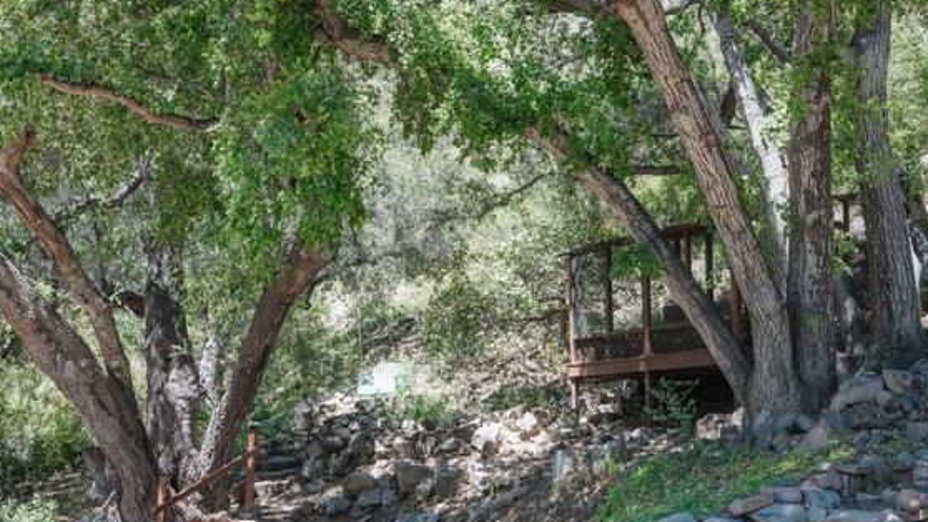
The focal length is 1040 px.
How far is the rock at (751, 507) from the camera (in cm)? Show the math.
Opposite edges: (727, 510), (773, 500)
True size ≈ 37.4 cm
Size in pixels = √((773 − 727)² + (510 − 500)²) = 47 px
Distance = focal length × true size / size in pixels = 1040 × 37.4 / 47 = 827.6 cm
